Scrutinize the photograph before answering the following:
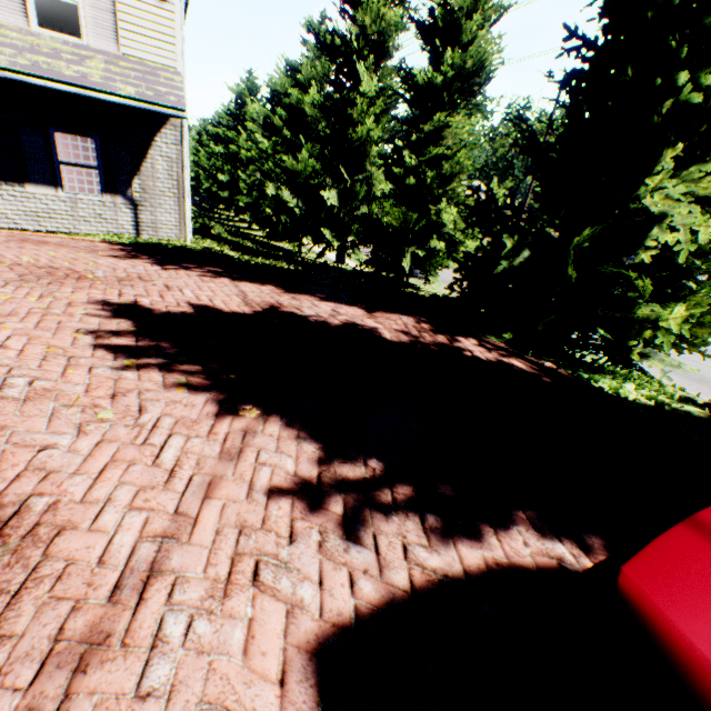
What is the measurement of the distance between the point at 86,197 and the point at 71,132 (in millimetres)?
1526

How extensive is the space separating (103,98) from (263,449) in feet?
32.6

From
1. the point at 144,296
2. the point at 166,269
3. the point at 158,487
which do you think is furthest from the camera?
the point at 166,269

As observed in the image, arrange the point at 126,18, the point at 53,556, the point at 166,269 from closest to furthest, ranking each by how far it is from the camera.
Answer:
the point at 53,556 < the point at 166,269 < the point at 126,18

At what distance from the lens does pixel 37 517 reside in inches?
77.2

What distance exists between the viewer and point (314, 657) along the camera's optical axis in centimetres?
174

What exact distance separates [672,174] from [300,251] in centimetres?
1817

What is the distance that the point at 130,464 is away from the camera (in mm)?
2391

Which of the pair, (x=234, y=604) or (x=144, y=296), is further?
(x=144, y=296)

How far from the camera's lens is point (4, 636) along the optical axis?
5.02ft

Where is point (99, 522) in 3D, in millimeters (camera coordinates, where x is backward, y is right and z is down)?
(-2025, -1459, 953)

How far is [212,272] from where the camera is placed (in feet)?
24.0

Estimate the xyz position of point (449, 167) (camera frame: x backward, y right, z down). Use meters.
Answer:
(-9.86, 2.60, -5.22)

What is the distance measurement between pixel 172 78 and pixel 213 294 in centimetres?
761

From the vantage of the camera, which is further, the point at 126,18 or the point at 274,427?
the point at 126,18

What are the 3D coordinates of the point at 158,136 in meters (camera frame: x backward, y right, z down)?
(-9.99, -5.54, -6.17)

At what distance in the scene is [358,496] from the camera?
2633mm

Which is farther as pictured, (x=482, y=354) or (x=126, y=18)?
(x=126, y=18)

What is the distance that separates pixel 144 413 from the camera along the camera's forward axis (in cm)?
281

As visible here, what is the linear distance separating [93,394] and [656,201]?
7.46 metres

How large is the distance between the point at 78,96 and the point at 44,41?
1652mm

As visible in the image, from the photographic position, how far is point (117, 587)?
179 cm

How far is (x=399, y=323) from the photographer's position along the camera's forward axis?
6.02 metres
